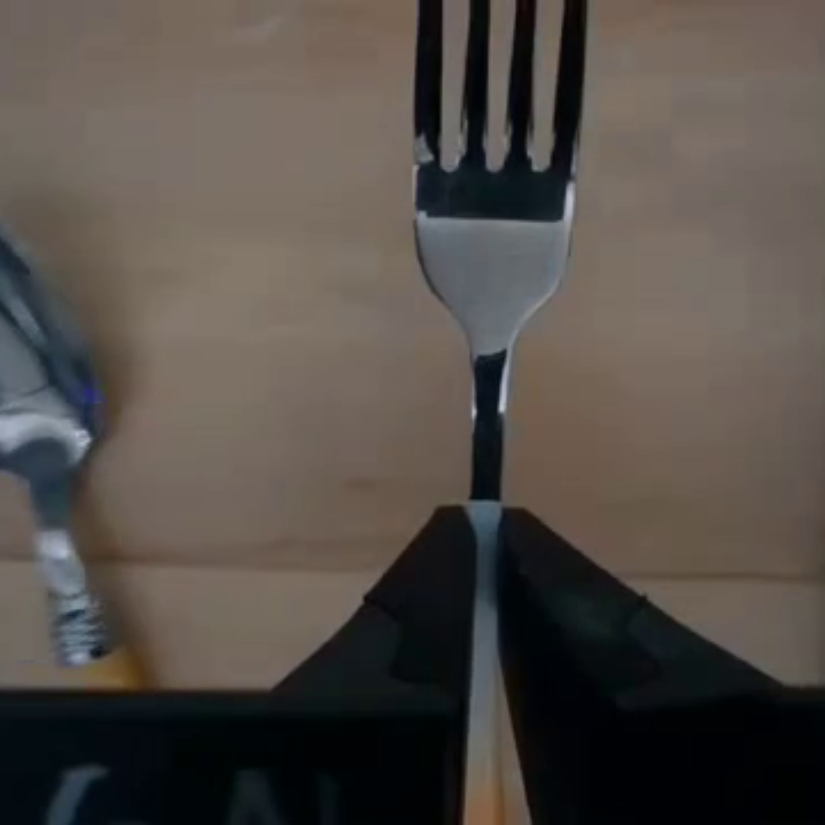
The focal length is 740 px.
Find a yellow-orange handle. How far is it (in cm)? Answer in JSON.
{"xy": [111, 668], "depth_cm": 15.5}
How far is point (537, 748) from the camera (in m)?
0.080
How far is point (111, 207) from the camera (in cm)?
14.4
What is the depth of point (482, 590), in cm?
9.6
